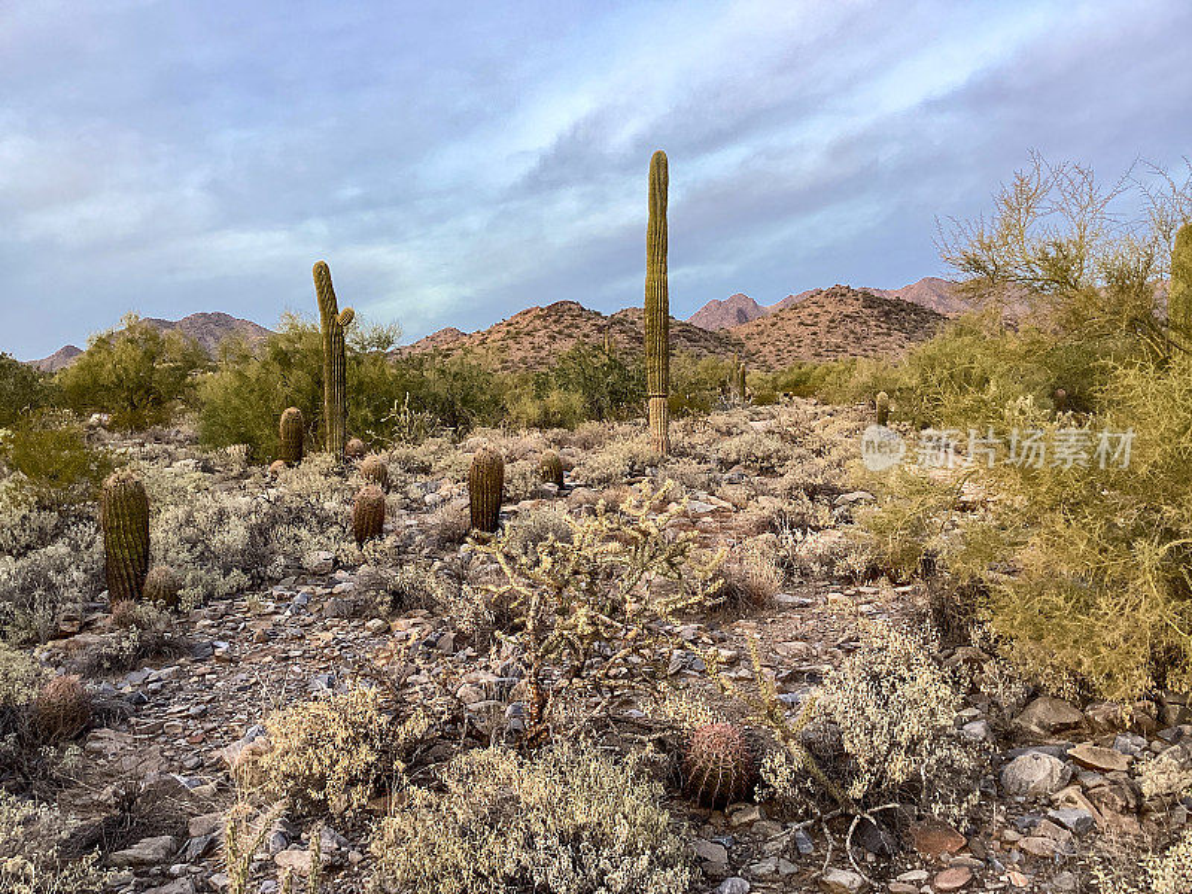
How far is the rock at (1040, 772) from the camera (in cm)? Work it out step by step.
Edge pixels: (1001, 774), (1071, 774)
Real size: about 29.6 cm
Size in pixels = 1071 - 1001 = 70 px
Focal length: about 730 px
Distance from the camera = focal length * real size / size in pixels = 730 * 29.6 / 70 = 308.7 cm
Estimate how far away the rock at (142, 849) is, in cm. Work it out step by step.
Edge pixels: (108, 858), (176, 847)
Real size: about 27.9 cm
Size in pixels = sqrt((176 - 108)^2 + (858 - 847)^2) = 69 px
Distance from the camera = focal length * real size / size in pixels = 730 * 27.9 / 69 = 295.2 cm
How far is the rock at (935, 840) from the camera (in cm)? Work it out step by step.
Edge pixels: (912, 839), (967, 839)
Real size: about 20.9 cm
Size in pixels = 967 - 912 = 55 px
Distance from the camera = focal length * real size / size in pixels = 730 * 20.9 / 55 = 277.4 cm
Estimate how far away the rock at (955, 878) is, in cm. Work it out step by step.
Edge pixels: (932, 885), (972, 873)
Real size: about 15.1 cm
Size in pixels = sqrt((972 - 932)^2 + (885 - 873)^2) = 42 px
Distance from the camera = focal length * real size / size in pixels = 730 * 15.1 / 42 = 262.5 cm
